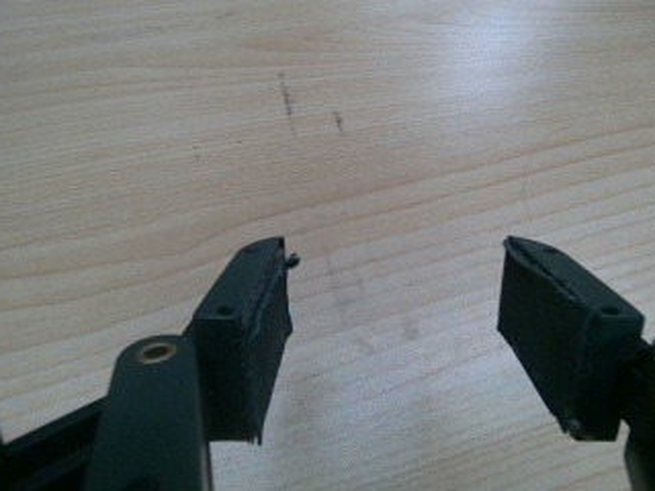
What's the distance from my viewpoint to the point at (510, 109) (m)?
approx. 0.203 meters
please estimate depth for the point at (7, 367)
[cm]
approx. 14.9 centimeters
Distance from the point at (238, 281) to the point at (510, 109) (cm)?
approx. 17.3 centimeters
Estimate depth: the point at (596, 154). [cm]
approx. 18.9 centimeters
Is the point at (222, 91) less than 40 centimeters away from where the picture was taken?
yes
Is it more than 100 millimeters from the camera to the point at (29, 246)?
yes
